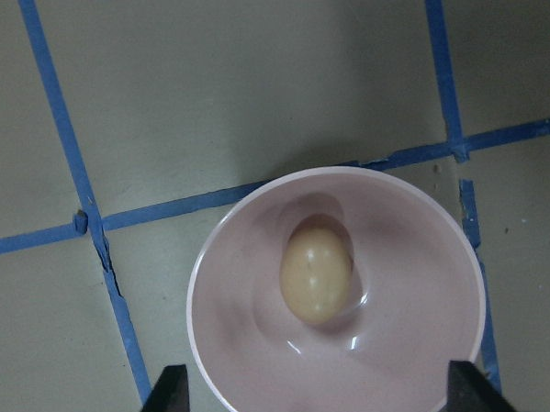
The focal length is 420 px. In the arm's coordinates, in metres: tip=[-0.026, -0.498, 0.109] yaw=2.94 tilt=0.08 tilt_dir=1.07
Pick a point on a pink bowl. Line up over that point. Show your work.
Pink bowl: at (362, 376)
Where the gripper would land: (307, 297)
Gap right in the image ≈ 0.034 m
Gap up in the image ≈ -0.056 m
Image right, in the arm's axes = (cos(yaw), sin(yaw)) = (cos(2.94), sin(2.94)) = (-0.980, 0.200)
Image up, in the arm's axes = (-sin(yaw), cos(yaw)) = (-0.200, -0.980)
Move = gap right × image right + gap up × image up = 0.034 × (-0.980, 0.200) + (-0.056) × (-0.200, -0.980) = (-0.022, 0.062) m
Goal = tip + move = (-0.026, -0.498) + (-0.022, 0.062) = (-0.048, -0.436) m
Length of the move = √((-0.022)² + 0.062²) = 0.066 m
Lined up before moving (within 0.02 m)? 0.066 ≥ 0.02, so no
